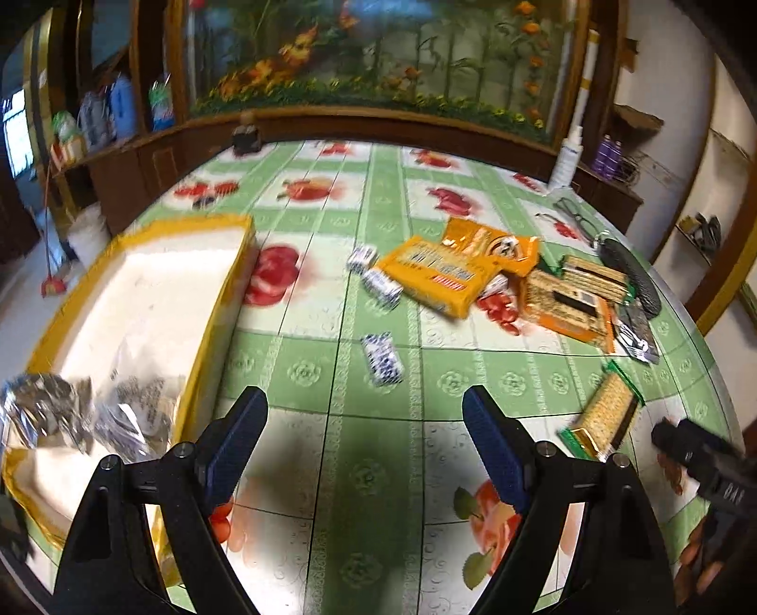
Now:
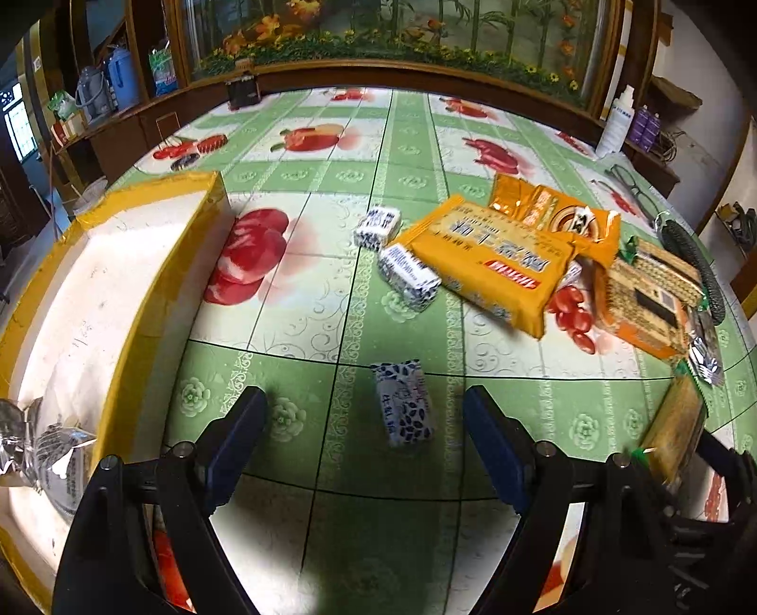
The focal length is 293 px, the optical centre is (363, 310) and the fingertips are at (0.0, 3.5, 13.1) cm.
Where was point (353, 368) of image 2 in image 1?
[349, 342]
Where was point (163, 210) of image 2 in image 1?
[204, 239]
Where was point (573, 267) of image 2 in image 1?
[499, 279]
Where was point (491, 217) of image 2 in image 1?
[438, 249]
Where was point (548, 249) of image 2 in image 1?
[475, 267]
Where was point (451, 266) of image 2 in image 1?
[408, 280]
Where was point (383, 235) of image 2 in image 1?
[366, 264]
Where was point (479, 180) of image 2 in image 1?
[436, 223]
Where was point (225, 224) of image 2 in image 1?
[254, 254]
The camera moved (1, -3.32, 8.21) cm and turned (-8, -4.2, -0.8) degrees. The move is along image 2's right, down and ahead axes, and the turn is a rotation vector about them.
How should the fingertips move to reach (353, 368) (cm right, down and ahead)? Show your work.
Same point in image 1: (349, 342)
Lens distortion: small
Without the rotation = (349, 342) rotated by (8, 4.2, 0.8) degrees = (370, 301)
Parallax in y = 301 - 368 = -67 px
Pixels from centre = 301 - 310 = -9 px
Depth = (focal length * move down - pixels from centre * move ahead) / parallax = (293 * (-3.32) - (-9) * 8.21) / (-67) = (-972.76 - (-73.89)) / (-67) = -898.87 / (-67) = 13.4 cm
Right of the camera = (x - centre x) * depth / focal length = (353 - 363) * 13.4 / 293 = -0.5 cm
Down from the camera = (y - centre y) * depth / focal length = (368 - 310) * 13.4 / 293 = 2.7 cm
Offset = (right, down, depth) - fingertips = (-0.5, 2.7, 13.4) - (0.0, 3.5, 13.1) = (-0.5, -0.8, 0.3) cm
Between the fingers? maybe
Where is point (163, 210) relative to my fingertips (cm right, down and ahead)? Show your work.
Same point in image 1: (204, 239)
Lens distortion: too large to triangulate
Depth by eye ~ 17.4 cm
Right of the camera ~ -15.2 cm
Down from the camera ~ -7.6 cm
Offset = (right, down, depth) - fingertips = (-15.2, -7.6, 17.4) - (0.0, 3.5, 13.1) = (-15.2, -11.1, 4.3) cm
Between the fingers? no
